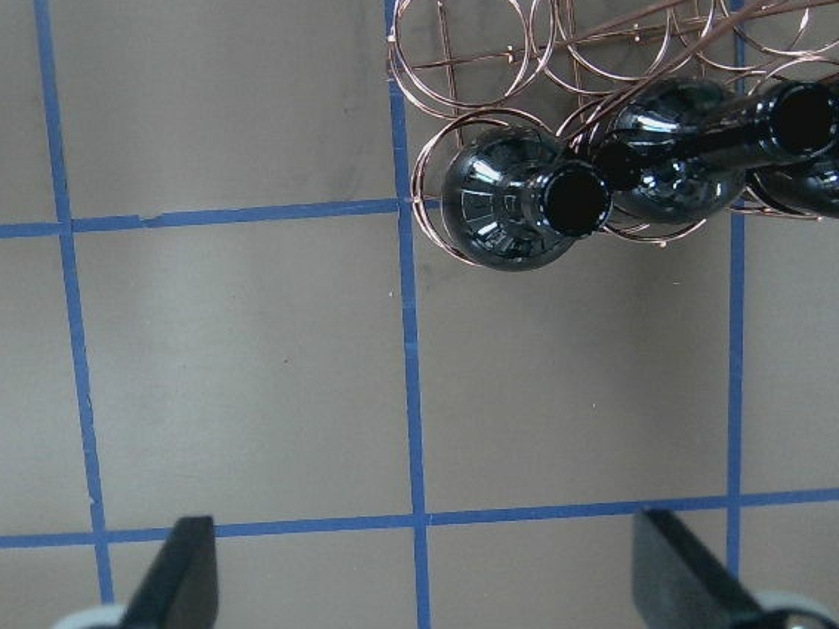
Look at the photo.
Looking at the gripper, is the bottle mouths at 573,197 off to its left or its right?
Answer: right
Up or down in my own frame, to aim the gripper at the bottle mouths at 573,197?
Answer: up
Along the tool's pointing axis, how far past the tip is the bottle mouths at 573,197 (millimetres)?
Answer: 83 millimetres
